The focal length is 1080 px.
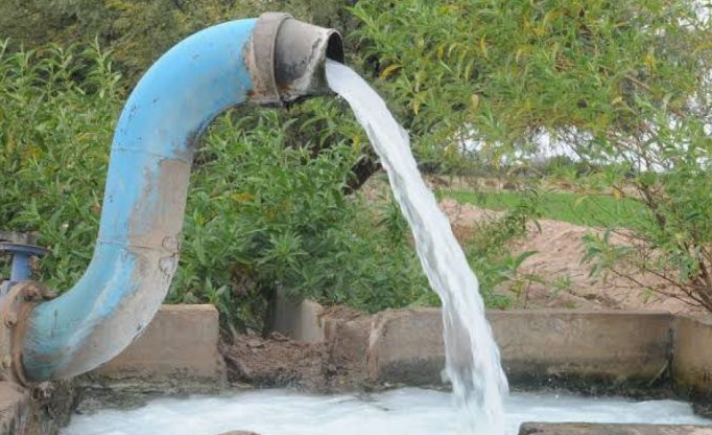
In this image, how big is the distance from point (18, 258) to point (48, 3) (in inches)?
540

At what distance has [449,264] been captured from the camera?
13.0 ft

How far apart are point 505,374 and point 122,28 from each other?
10.8 metres

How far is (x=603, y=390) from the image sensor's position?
425 cm

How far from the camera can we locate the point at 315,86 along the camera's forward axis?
9.76 feet

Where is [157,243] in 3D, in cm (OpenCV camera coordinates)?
(-56, 7, 304)

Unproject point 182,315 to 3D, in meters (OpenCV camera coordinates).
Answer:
(-0.65, 0.37, 4.03)

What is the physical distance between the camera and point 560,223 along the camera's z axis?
1374 cm

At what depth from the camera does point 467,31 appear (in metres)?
4.74

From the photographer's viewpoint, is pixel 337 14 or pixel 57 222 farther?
pixel 337 14

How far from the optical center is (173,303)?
4.46 meters

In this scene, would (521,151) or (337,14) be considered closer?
(521,151)

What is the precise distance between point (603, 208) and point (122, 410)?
251cm

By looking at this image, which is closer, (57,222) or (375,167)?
(57,222)

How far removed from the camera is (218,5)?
12046 mm

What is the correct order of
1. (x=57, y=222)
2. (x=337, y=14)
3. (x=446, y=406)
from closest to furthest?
1. (x=446, y=406)
2. (x=57, y=222)
3. (x=337, y=14)

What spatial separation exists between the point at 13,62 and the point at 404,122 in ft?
14.8

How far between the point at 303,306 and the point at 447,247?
44.7 inches

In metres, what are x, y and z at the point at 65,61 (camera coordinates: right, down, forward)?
(-1.45, -0.78, 5.35)

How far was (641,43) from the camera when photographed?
14.8 feet

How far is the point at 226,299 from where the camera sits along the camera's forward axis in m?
4.69

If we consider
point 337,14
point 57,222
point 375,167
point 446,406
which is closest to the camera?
point 446,406

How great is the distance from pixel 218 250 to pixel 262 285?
47 cm
